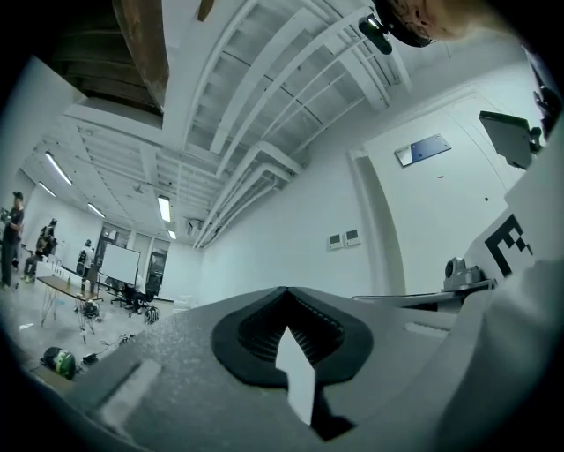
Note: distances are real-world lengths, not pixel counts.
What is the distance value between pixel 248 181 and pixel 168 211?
5.926ft

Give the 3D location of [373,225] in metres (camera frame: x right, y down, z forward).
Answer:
(0.463, 0.010, 0.603)

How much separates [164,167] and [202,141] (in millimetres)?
878

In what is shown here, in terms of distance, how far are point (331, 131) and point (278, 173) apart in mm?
623

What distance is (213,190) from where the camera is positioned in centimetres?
183.7

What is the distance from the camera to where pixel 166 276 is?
3178 millimetres

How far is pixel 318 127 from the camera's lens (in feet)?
3.474

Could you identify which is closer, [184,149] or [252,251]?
[184,149]

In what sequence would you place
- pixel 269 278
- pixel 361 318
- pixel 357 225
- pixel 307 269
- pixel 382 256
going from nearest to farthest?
pixel 361 318
pixel 382 256
pixel 357 225
pixel 307 269
pixel 269 278

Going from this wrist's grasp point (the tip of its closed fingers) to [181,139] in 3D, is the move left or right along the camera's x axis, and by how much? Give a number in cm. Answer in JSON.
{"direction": "left", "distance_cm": 91.3}

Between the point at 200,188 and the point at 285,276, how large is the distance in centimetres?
178.2

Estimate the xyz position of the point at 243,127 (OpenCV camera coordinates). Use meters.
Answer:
(-0.278, -0.691, 0.817)

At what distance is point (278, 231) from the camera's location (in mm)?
1229

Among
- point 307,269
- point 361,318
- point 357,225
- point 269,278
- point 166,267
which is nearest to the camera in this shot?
point 361,318

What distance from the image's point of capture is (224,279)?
2.065 metres

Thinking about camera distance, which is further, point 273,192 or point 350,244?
point 273,192

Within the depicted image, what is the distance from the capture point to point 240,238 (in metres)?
1.926

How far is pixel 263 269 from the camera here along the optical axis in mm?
1244

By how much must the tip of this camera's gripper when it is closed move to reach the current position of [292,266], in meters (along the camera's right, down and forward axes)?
(0.065, 0.269, 0.868)

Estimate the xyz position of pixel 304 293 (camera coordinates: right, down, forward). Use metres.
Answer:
(0.017, 0.053, 0.093)

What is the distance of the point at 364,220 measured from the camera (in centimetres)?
64.8

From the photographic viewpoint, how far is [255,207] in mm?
1795

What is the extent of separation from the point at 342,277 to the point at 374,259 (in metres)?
0.199

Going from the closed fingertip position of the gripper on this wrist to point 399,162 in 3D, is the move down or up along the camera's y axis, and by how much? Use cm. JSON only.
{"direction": "up", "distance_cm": 34.6}

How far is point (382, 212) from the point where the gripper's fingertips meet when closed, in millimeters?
692

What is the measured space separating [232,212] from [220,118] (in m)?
1.341

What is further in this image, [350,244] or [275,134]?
[275,134]
